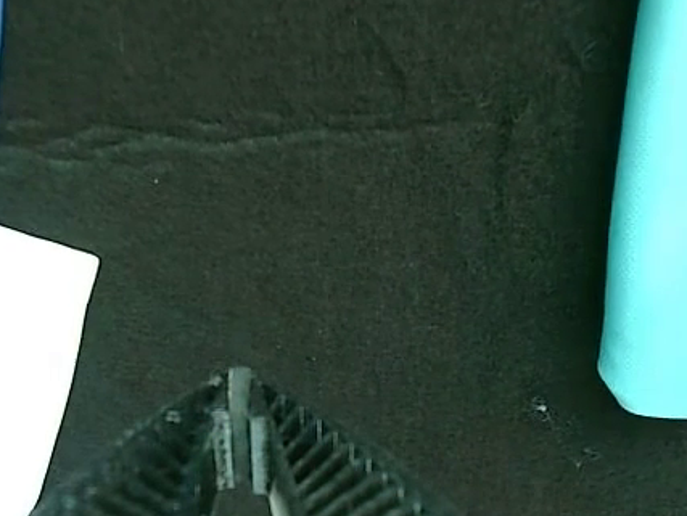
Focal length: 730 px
Kindly provide the distance between the spot at (78, 50) and the spot at (440, 249). Use cm. No need to be exact. Reply in plain English.
=> Straight-line distance, the spot at (78, 50) to the spot at (440, 249): 14 cm.
what depth is the spot at (82, 301) at
Use cm. No need to be exact. Use a full sentence.
=> Looking through the camera, the spot at (82, 301) is about 25 cm away.
Would the spot at (475, 446) be more than 54 cm from the camera in this shot?
=> no
Could you estimate how far the spot at (670, 344) is from the camera in cm? No need to be exact. Use a full sentence.
=> Looking through the camera, the spot at (670, 344) is about 26 cm away.
What's the spatial distance between the spot at (475, 446) and the spot at (670, 344) in cm? No need to be exact. Use a full sentence.
=> Taking depth into account, the spot at (475, 446) and the spot at (670, 344) are 8 cm apart.
Work out how far the spot at (343, 103) is from the camera's viewpoint. Use cm. No need to be exact. Use a full sentence.
=> The distance from the camera to the spot at (343, 103) is 24 cm.
